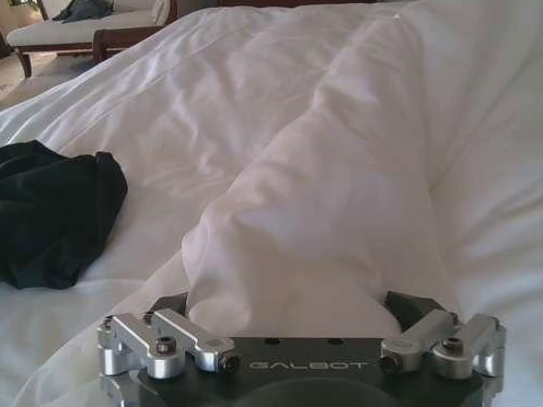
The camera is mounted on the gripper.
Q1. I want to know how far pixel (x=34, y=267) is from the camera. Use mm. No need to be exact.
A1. 455 millimetres

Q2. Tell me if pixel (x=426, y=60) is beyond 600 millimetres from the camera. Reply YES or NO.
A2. NO

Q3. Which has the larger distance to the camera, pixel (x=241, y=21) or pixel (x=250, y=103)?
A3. pixel (x=241, y=21)

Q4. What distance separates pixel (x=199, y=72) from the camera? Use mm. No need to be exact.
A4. 999 millimetres

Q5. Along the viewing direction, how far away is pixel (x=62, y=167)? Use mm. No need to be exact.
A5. 549 millimetres

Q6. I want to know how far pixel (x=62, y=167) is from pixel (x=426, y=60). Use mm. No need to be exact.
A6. 448 millimetres

